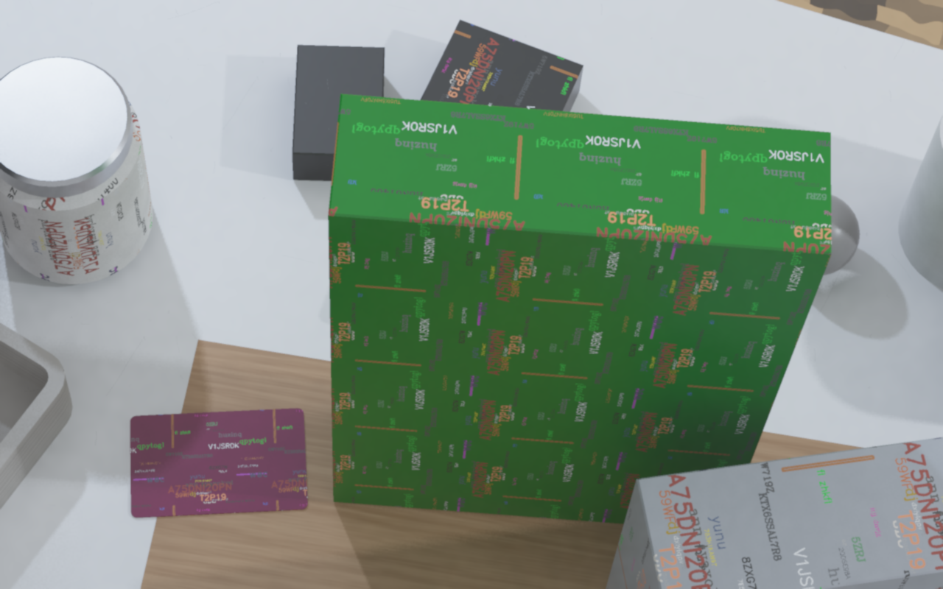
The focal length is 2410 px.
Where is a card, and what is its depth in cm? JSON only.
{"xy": [217, 462], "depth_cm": 118.5}
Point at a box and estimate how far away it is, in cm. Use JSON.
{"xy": [560, 300], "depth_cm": 96.6}
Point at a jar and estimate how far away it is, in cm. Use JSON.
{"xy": [71, 171], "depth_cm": 113.6}
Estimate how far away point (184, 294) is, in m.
1.23
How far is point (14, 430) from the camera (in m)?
1.15
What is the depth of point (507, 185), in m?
0.92
